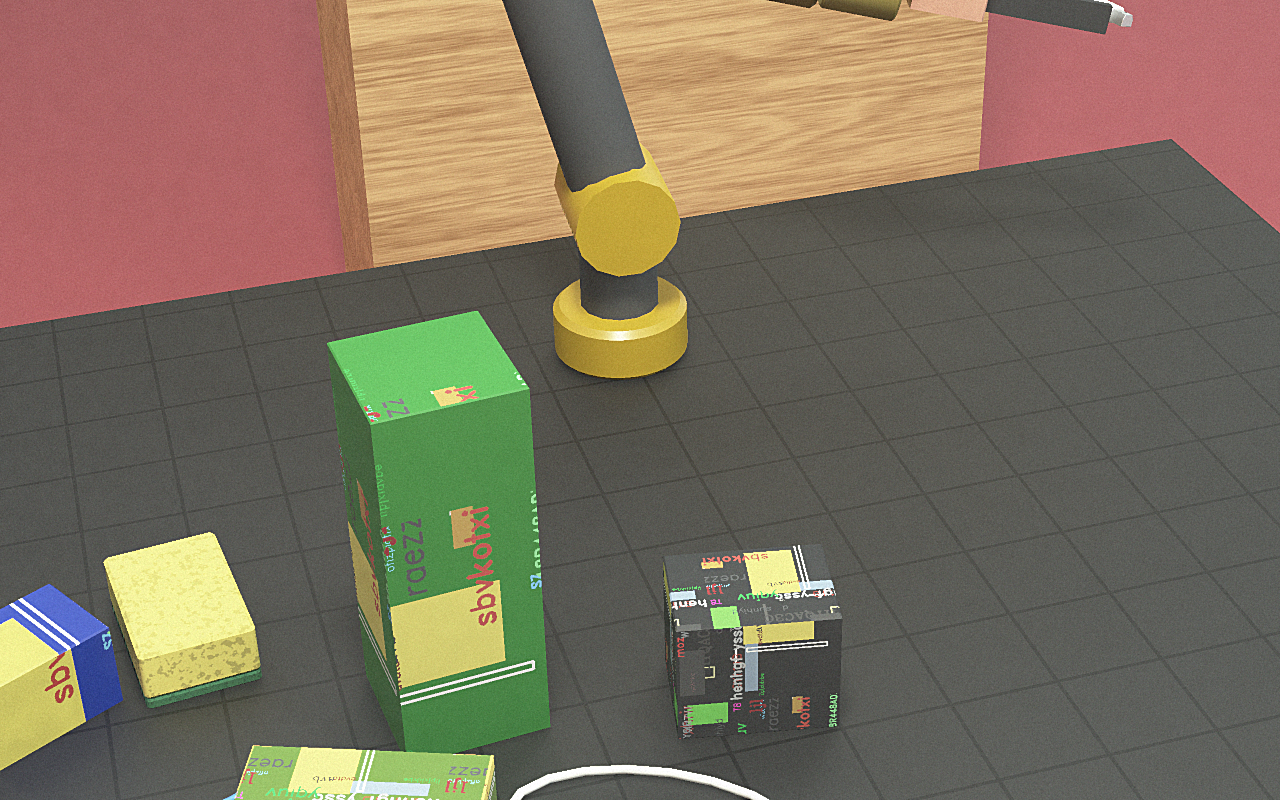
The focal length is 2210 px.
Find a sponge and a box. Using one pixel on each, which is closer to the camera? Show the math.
Sponge: pixel (182, 620), depth ≈ 112.2 cm
Box: pixel (443, 531), depth ≈ 101.2 cm
Compare the depths: 101.2 < 112.2
Answer: box
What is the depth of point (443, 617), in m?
1.037
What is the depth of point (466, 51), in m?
2.262
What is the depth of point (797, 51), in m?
2.372
